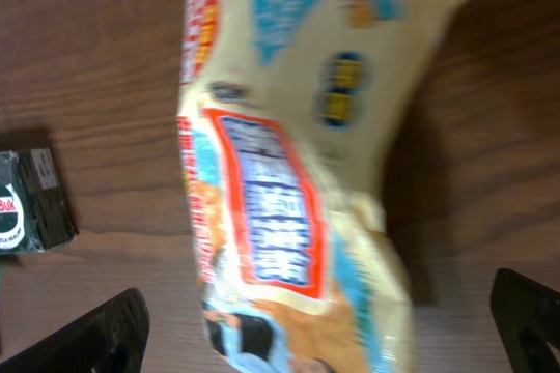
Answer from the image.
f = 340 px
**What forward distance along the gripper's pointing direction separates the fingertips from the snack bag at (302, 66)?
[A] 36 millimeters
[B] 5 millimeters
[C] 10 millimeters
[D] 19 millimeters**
A

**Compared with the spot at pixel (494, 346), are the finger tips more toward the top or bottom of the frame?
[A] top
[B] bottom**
A

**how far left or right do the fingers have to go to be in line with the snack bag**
2 millimeters left

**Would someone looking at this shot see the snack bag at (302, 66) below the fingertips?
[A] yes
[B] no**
B

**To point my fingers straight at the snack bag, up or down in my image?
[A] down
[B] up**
B

